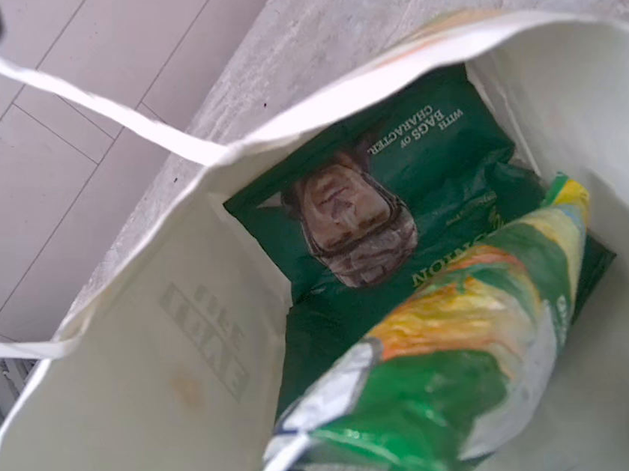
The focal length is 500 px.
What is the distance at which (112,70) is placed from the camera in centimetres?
61.6

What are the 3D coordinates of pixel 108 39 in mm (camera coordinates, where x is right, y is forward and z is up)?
(-260, 603, 229)

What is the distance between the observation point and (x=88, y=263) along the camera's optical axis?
0.662m

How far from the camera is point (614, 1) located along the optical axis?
376 mm

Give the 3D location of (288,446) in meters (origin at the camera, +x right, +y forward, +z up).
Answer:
(-0.005, 0.088, -0.034)

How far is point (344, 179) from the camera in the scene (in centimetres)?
36.5

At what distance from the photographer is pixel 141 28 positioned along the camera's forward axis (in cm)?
62.6

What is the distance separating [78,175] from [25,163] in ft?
0.206

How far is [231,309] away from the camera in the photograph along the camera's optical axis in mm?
333

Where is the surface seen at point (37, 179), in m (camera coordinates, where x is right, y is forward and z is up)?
(-0.341, 0.592, 0.065)

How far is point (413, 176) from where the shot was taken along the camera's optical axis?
14.11 inches

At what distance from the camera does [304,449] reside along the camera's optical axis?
3.51 inches

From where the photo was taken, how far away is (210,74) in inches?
27.81
